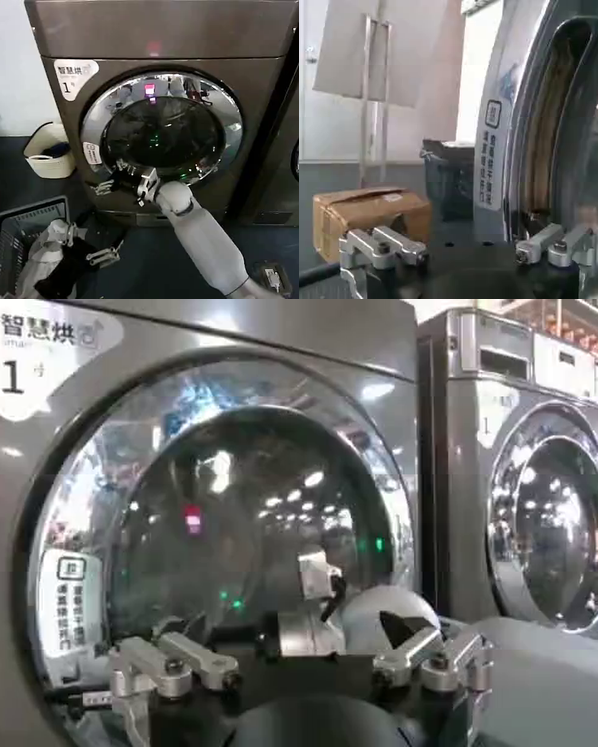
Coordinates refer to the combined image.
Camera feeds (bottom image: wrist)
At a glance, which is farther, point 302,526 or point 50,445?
point 302,526

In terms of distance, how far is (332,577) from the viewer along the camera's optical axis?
1.142 ft

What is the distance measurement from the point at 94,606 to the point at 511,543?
2.412 ft

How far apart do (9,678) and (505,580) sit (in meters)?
0.781

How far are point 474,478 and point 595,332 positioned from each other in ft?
8.013

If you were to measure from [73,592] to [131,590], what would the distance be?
0.237 feet

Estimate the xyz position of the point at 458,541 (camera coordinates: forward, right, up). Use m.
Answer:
(0.756, 0.293, -0.035)

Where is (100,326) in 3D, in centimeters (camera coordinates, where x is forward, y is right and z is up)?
(40.2, -20.4, 20.2)

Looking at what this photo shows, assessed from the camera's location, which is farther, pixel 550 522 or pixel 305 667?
pixel 550 522

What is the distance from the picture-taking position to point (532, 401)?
33.48 inches

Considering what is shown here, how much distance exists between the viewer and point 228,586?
20.27 inches

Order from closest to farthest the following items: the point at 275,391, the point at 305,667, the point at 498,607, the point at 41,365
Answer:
the point at 305,667, the point at 41,365, the point at 275,391, the point at 498,607

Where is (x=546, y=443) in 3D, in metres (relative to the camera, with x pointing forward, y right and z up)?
(0.883, 0.527, 0.170)

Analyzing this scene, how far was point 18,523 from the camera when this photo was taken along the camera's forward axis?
14.80 inches

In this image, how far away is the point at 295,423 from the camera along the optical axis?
1.794ft

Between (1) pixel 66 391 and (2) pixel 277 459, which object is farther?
(2) pixel 277 459

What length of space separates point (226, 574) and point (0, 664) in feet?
0.824

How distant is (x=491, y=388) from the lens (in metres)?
0.771

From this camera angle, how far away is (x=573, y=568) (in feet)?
3.311

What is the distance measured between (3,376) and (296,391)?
1.077 ft

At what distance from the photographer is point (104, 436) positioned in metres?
0.410

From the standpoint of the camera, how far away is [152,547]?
453mm

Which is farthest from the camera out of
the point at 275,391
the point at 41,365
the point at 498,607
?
the point at 498,607
